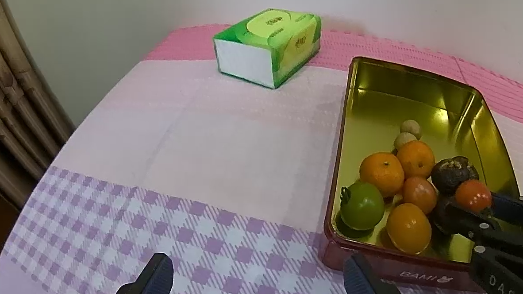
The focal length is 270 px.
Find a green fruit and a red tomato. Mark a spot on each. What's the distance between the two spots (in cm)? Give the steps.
Green fruit: at (361, 200), depth: about 19.3 cm
Red tomato: at (472, 194), depth: about 15.5 cm
Difference across the image: about 8.0 cm
Depth difference = 19.3 - 15.5 = 3.8 cm
Straight-line distance = sqrt(difference across the image^2 + depth difference^2) = sqrt(8.0^2 + 3.8^2) = 8.9 cm
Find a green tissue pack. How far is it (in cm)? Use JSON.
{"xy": [260, 50], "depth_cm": 29.8}
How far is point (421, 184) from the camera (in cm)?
19.8
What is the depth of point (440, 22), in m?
0.34
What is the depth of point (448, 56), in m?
0.38
